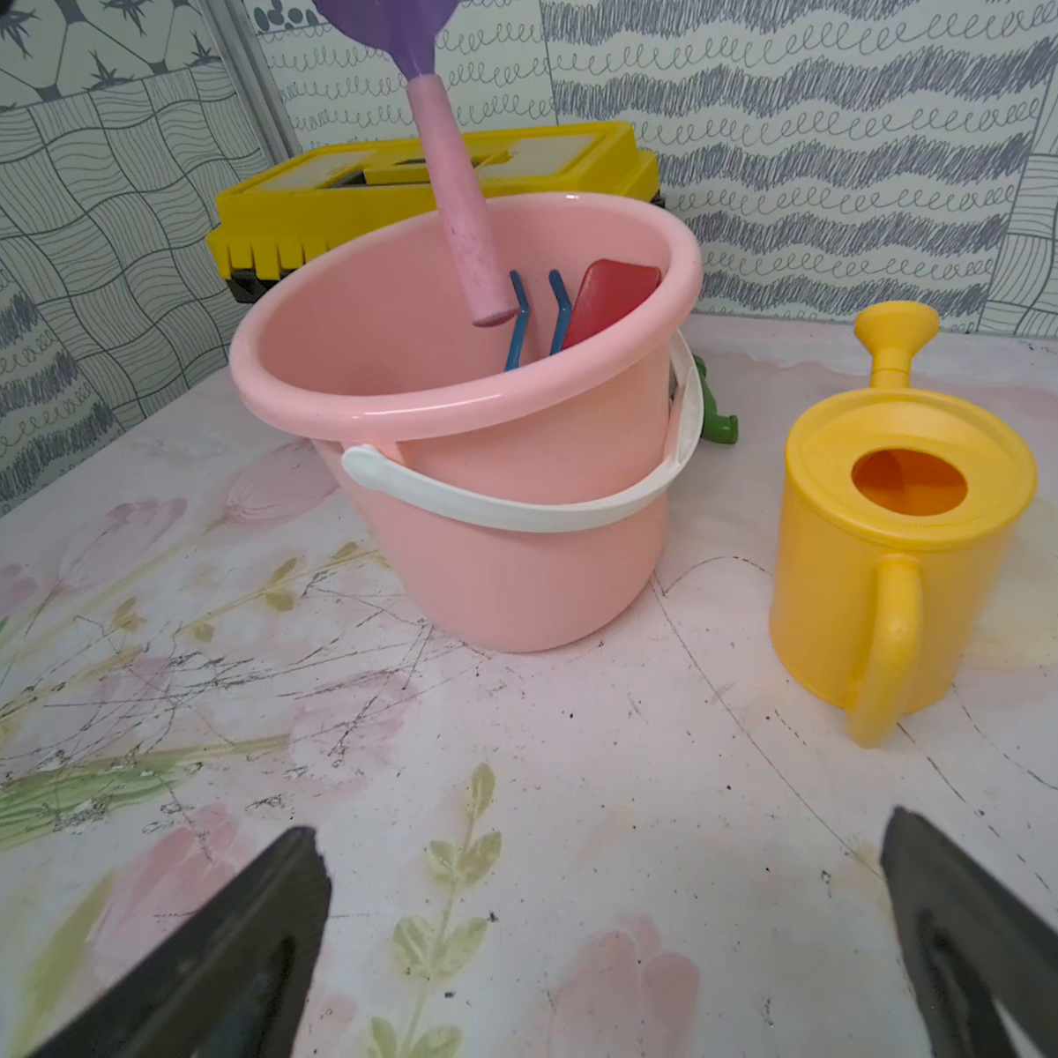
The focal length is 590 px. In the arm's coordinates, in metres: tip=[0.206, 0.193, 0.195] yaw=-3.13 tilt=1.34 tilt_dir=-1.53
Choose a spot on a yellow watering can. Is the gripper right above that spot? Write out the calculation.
Yellow watering can: pixel (908, 487)
Going straight down, the gripper lands: below the picture
Error right in the picture ~ 0.123 m
Error up in the picture ~ 0.165 m
Picture right, in the arm's axes = (cos(yaw), sin(yaw)) = (cos(-3.13), sin(-3.13)) = (-1.000, -0.012)
Picture up, in the arm's axes = (-sin(yaw), cos(yaw)) = (0.012, -1.000)
Move = error right * picture right + error up * picture up = 0.123 * (-1.000, -0.012) + 0.165 * (0.012, -1.000) = (-0.121, -0.166) m
Goal = tip + move = (0.206, 0.193) + (-0.121, -0.166) = (0.085, 0.027) m
Distance to move = sqrt((-0.121)**2 + (-0.166)**2) = 0.205 m
Lined up (within 0.02 m)? 0.205 >= 0.02, so no
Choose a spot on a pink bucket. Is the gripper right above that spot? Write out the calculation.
Pink bucket: pixel (502, 475)
Going straight down, the gripper lands: below the picture
Error right in the picture ~ -0.044 m
Error up in the picture ~ 0.150 m
Picture right, in the arm's axes = (cos(yaw), sin(yaw)) = (cos(-3.13), sin(-3.13)) = (-1.000, -0.012)
Picture up, in the arm's axes = (-sin(yaw), cos(yaw)) = (0.012, -1.000)
Move = error right * picture right + error up * picture up = -0.044 * (-1.000, -0.012) + 0.150 * (0.012, -1.000) = (0.046, -0.149) m
Goal = tip + move = (0.206, 0.193) + (0.046, -0.149) = (0.252, 0.044) m
Distance to move = sqrt(0.046**2 + (-0.149)**2) = 0.156 m
Lined up (within 0.02 m)? 0.156 >= 0.02, so no
